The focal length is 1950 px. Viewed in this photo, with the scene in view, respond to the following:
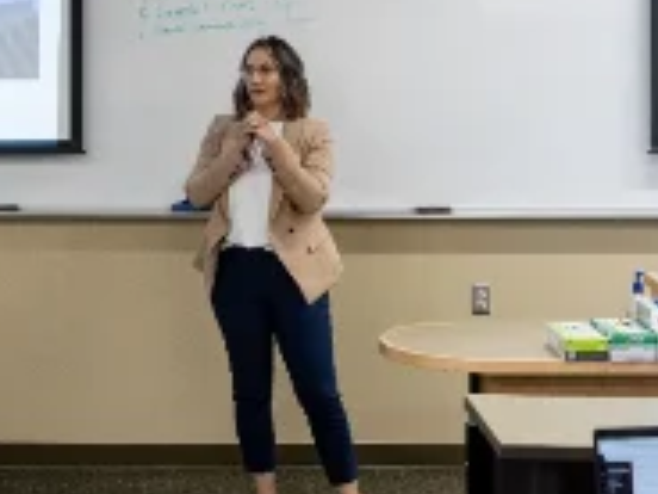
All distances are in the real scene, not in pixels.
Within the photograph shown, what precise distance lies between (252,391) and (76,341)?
1214mm

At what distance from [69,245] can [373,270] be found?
0.98m

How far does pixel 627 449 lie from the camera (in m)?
2.46

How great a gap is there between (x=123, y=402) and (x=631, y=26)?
6.62 feet

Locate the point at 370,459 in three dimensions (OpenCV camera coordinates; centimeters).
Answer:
(13, 69, 630)

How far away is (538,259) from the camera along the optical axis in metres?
6.26

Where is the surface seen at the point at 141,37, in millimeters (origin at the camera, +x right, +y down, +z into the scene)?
(-594, -661, 6122)

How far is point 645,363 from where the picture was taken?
14.8 ft

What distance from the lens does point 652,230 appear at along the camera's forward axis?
6273 mm

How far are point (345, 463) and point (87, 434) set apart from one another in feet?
4.42

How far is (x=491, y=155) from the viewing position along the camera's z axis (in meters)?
6.22

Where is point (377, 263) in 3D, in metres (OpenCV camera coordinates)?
(0.15, 0.05, 6.24)

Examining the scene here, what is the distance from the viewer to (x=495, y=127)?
621 cm

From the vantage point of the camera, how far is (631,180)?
6.25 meters

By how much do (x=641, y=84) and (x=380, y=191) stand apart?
894mm

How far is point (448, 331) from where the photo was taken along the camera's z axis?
197 inches

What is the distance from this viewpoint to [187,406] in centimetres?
629

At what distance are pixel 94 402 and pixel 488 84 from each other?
1.62 m
